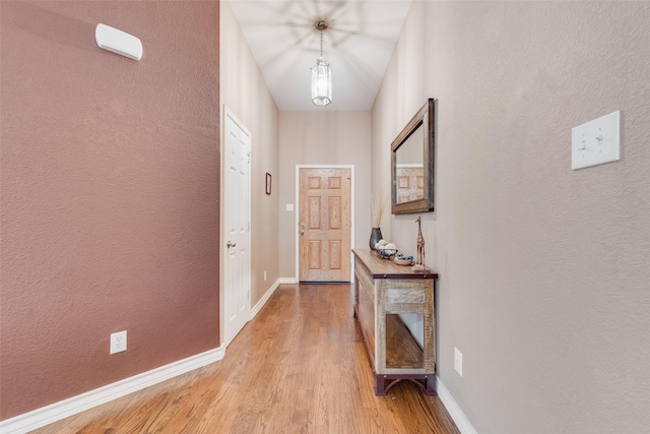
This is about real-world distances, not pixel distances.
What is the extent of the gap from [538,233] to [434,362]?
1.18m

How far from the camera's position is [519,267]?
106cm

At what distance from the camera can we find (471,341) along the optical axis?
55.2 inches

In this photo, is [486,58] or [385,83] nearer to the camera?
[486,58]

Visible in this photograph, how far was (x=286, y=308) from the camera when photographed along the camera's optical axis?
3531mm

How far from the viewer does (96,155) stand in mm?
1725

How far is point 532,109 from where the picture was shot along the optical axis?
99cm

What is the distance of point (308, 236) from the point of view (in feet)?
16.0

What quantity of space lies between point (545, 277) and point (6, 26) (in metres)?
2.63

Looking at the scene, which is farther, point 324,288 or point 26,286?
point 324,288

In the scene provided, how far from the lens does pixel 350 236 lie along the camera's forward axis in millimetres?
4863

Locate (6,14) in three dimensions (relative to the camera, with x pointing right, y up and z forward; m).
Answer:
(-1.60, 1.01, 1.48)

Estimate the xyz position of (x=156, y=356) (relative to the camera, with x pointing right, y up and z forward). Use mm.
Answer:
(-1112, -921, 1948)

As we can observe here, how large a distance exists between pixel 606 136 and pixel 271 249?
392 centimetres

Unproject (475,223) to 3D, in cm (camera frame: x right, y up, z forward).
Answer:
(70, -3, 137)

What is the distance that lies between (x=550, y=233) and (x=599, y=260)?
6.6 inches

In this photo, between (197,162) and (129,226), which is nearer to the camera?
(129,226)

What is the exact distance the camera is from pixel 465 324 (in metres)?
1.47

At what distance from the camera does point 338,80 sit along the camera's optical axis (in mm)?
3818

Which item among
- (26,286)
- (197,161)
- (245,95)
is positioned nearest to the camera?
(26,286)

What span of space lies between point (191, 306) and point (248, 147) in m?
1.69

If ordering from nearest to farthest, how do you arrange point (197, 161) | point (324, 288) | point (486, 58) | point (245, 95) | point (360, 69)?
point (486, 58) < point (197, 161) < point (245, 95) < point (360, 69) < point (324, 288)

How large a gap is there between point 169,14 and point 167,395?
8.11 feet
